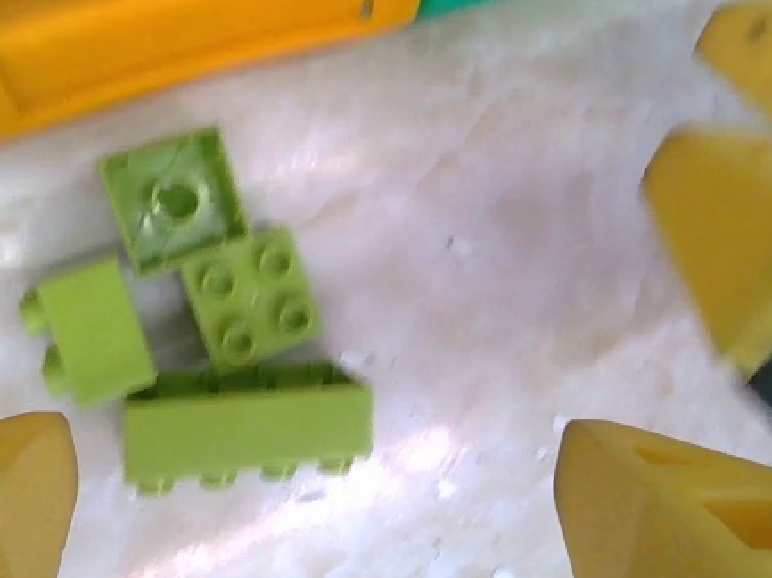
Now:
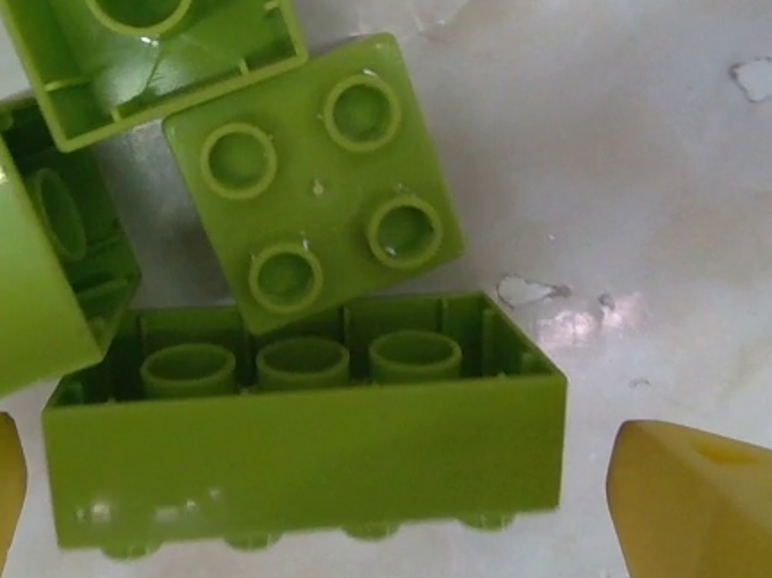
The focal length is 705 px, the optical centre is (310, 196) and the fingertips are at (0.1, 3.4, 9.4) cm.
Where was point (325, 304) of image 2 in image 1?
[257, 357]
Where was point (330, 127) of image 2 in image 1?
[263, 268]
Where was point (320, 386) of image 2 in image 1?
[253, 392]
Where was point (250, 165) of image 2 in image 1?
[224, 283]
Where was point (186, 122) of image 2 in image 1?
[194, 263]
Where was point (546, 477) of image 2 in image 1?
[363, 437]
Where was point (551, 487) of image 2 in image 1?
[367, 445]
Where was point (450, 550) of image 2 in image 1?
[314, 490]
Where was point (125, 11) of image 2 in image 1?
[168, 211]
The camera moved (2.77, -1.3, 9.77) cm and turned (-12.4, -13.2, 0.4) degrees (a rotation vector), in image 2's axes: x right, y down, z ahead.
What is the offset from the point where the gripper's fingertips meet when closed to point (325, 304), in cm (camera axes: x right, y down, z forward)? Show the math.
Same point in image 1: (257, 357)
Lens distortion: small
With the camera's turn undone = (257, 357) rotated by (12.4, 13.2, -0.4) degrees = (421, 202)
Disparity in y = 202 - 304 = -102 px
Pixels from centre = 202 - 196 = 6 px
Depth = (focal length · move down - pixels from centre · move ahead) / disparity = (705 · (-1.3) - 6 · 9.77) / (-102) = (-916.5 - 58.62) / (-102) = -975.12 / (-102) = 9.6 cm
Right of the camera = (x - centre x) · depth / focal length = (325 - 310) · 9.6 / 705 = 0.2 cm
Down from the camera = (y - centre y) · depth / focal length = (304 - 196) · 9.6 / 705 = 1.5 cm
From the fingertips = (right, down, depth) - fingertips = (0.2, 1.5, 9.6) - (0.1, 3.4, 9.4) = (0.1, -1.9, 0.2) cm
Between the fingers? maybe
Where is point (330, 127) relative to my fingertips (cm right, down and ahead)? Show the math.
Same point in image 1: (263, 268)
Lens distortion: small
With the camera's turn undone = (263, 268) rotated by (12.4, 13.2, -0.4) degrees = (427, 114)
Disparity in x = 427 - 330 = 97 px
Pixels from centre = 427 - 310 = 117 px
Depth = (focal length · move right - pixels from centre · move ahead) / disparity = (705 · 2.77 - 117 · 9.77) / 97 = (1952.85 - 1143.09) / 97 = 809.76 / 97 = 8.3 cm
Right of the camera = (x - centre x) · depth / focal length = (330 - 310) · 8.3 / 705 = 0.2 cm
Down from the camera = (y - centre y) · depth / focal length = (127 - 196) · 8.3 / 705 = -0.8 cm
From the fingertips = (right, down, depth) - fingertips = (0.2, -0.8, 8.3) - (0.1, 3.4, 9.4) = (0.1, -4.2, -1.1) cm
Between the fingers? no
